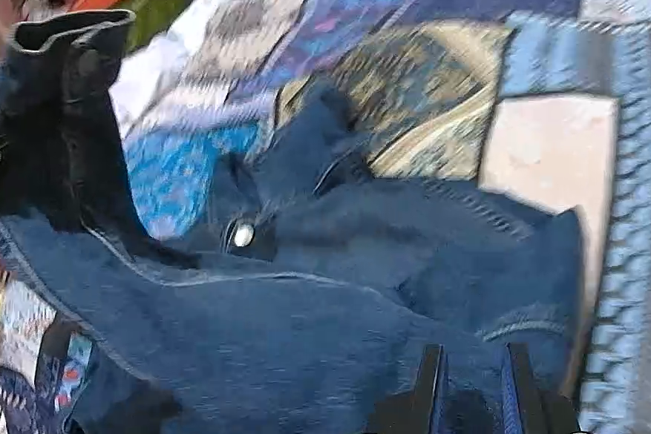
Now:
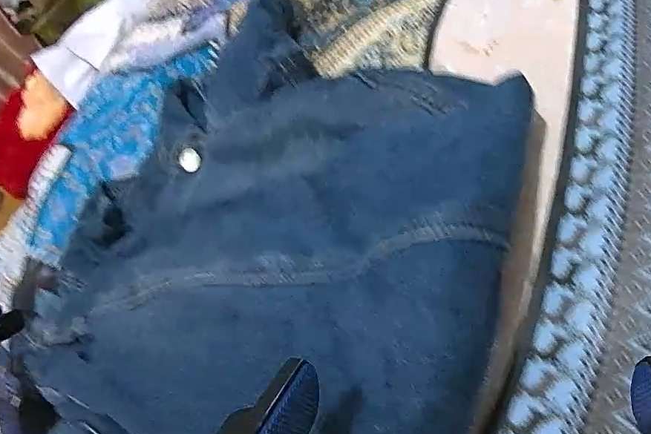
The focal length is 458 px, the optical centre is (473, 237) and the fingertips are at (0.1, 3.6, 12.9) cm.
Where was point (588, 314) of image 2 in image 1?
[620, 403]
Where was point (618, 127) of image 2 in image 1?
[648, 249]
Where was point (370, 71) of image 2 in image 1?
[427, 178]
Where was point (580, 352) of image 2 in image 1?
[613, 433]
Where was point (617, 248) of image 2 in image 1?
[643, 351]
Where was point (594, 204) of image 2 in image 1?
[626, 314]
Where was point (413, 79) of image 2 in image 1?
[470, 193]
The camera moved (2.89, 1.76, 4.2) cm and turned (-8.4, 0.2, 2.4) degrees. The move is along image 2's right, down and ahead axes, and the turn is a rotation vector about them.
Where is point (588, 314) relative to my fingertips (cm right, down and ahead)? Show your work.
In image 1: (620, 403)
Lens distortion: too large to triangulate
Depth ≈ 17.5 cm
Right of the camera = (x − centre x) × depth / focal length = (588 − 473) × 17.5 / 458 = 4.4 cm
Down from the camera = (y − centre y) × depth / focal length = (314 − 237) × 17.5 / 458 = 2.9 cm
Offset = (right, down, depth) − fingertips = (4.4, 2.9, 17.5) − (0.1, 3.6, 12.9) = (4.3, -0.7, 4.6) cm
Would closing now pinch that exact spot? no
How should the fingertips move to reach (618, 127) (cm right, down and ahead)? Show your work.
In image 1: (648, 249)
Lens distortion: too large to triangulate
Depth ≈ 20.6 cm
Right of the camera ≈ 6.9 cm
Down from the camera ≈ -5.2 cm
Offset = (right, down, depth) − fingertips = (6.9, -5.2, 20.6) − (0.1, 3.6, 12.9) = (6.8, -8.8, 7.7) cm
Would closing now pinch that exact spot? no
